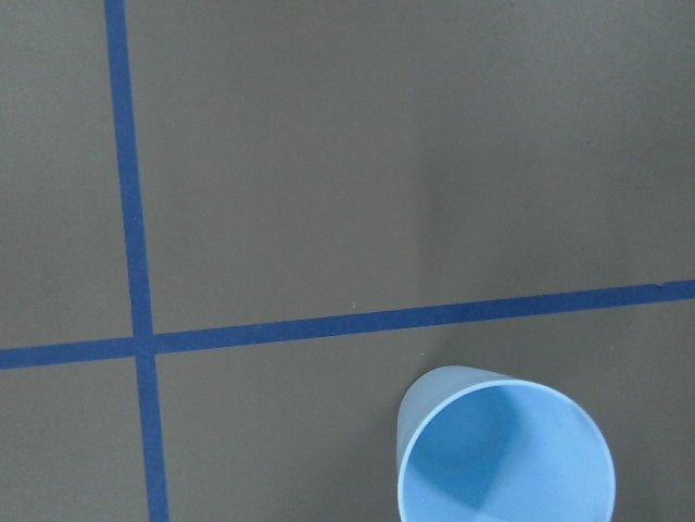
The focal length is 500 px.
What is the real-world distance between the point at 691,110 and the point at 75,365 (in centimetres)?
34.9

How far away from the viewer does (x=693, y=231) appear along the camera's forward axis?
0.267 meters

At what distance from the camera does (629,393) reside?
266mm

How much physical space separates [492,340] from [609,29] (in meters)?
0.176

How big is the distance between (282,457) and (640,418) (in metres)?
0.189

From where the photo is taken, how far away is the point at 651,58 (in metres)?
0.267

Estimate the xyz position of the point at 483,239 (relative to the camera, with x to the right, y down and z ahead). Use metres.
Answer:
(0.071, -0.012, 0.264)

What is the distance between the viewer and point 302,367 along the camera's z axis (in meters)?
0.261

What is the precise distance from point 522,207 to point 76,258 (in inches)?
9.13

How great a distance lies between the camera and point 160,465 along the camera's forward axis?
0.846 ft

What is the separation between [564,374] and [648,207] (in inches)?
3.91

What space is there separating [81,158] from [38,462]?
157 millimetres

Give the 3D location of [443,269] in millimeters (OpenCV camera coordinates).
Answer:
(50, 3, 263)

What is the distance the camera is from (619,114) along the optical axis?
0.266m

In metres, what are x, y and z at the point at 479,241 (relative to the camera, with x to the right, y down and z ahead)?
(0.069, -0.011, 0.263)

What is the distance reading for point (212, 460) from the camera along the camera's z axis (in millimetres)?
259

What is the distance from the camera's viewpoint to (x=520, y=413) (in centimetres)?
24.1

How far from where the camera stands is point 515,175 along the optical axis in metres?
0.264
